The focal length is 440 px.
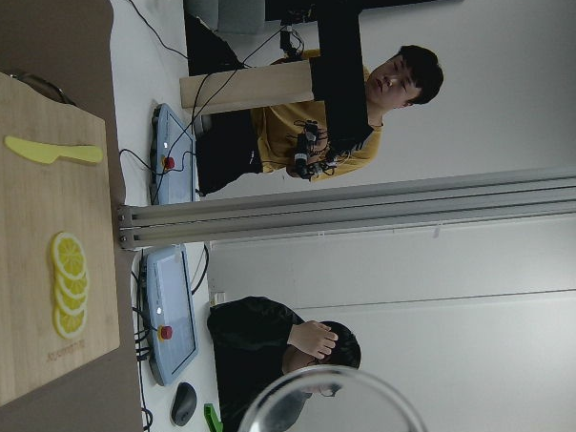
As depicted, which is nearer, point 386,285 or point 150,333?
point 150,333

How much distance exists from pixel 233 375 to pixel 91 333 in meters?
1.018

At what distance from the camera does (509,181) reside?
606mm

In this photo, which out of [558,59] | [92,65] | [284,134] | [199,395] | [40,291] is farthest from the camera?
[558,59]

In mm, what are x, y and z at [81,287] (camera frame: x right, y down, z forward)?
(-249, 86, 531)

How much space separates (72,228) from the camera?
54.3 centimetres

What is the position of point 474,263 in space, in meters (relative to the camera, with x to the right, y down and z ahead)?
(1.043, 0.267, 2.470)

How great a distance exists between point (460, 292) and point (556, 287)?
51.5 cm

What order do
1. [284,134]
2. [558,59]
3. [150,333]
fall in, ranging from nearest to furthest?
[150,333], [284,134], [558,59]

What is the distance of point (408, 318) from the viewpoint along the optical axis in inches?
99.30

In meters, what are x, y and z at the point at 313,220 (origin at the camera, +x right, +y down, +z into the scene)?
(0.037, 0.007, 0.643)

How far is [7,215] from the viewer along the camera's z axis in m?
0.439

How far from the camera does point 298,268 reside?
8.502 ft

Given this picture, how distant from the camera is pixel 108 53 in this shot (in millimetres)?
702

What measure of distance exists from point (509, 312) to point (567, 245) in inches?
18.95

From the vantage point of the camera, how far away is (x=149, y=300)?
93.1 centimetres

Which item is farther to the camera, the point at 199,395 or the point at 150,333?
the point at 199,395

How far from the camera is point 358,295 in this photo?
8.377ft

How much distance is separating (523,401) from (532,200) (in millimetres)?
2363

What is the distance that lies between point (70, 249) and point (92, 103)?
0.787ft

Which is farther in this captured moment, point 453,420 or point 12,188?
point 453,420

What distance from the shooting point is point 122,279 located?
668mm

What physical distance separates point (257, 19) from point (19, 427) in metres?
2.241
